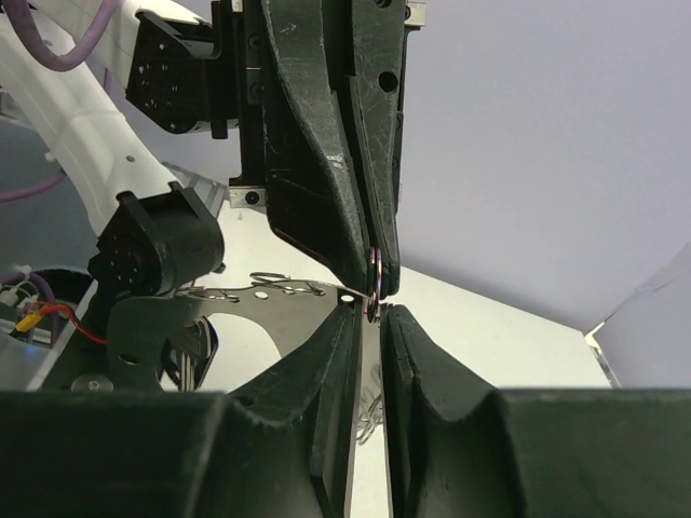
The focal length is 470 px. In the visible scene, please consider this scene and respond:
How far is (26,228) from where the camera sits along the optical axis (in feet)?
1.61

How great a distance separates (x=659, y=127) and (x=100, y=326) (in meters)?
0.74

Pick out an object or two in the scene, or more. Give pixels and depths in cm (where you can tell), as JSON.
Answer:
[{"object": "dark-headed key", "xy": [192, 357]}, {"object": "strip", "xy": [272, 299], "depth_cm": 15.9}]

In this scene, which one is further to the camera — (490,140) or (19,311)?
(490,140)

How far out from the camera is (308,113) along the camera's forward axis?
16.0 cm

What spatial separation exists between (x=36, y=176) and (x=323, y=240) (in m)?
0.52

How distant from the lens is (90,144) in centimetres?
37.9

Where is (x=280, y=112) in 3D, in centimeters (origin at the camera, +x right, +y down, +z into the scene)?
(-2.5, -5.6, 18.1)

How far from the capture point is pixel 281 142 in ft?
0.61

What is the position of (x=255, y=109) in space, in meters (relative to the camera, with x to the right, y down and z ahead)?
(-0.037, -0.061, 0.195)

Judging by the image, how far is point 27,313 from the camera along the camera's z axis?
412 mm

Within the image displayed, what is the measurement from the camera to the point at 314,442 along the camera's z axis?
71 mm

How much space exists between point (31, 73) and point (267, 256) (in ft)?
1.05

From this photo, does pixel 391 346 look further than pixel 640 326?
No

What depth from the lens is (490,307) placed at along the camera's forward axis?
79.7 cm

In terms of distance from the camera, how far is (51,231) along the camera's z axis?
19.75 inches

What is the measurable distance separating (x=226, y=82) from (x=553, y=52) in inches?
18.65

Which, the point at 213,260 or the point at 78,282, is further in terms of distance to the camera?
the point at 78,282
